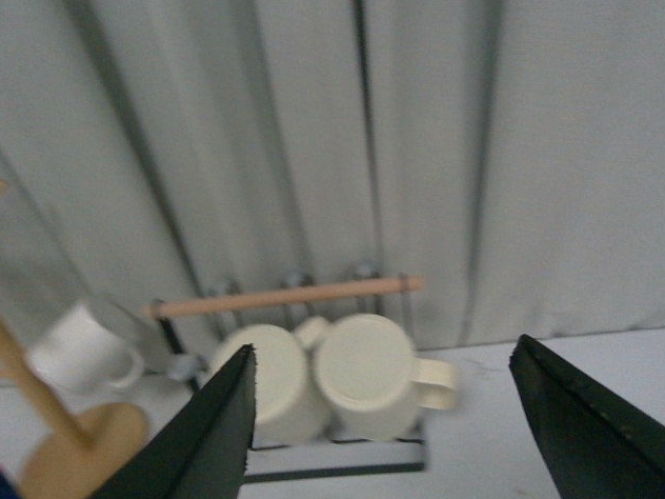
By what amount is the surface at (572, 230) deeper than the surface at (264, 346), in centimetres? Format: JSON
Answer: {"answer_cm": 7.3}
I'm trying to tell which is farther from the camera, the surface at (241, 197) or the surface at (192, 263). Format: JSON
Answer: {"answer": "surface at (192, 263)"}
How far off is the surface at (375, 28) from whoever took this picture, in centimetres? Format: JSON
Answer: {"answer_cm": 28.8}
What's the camera depth reading for the surface at (256, 127), in centimetres? Format: JSON
Answer: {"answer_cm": 34.3}
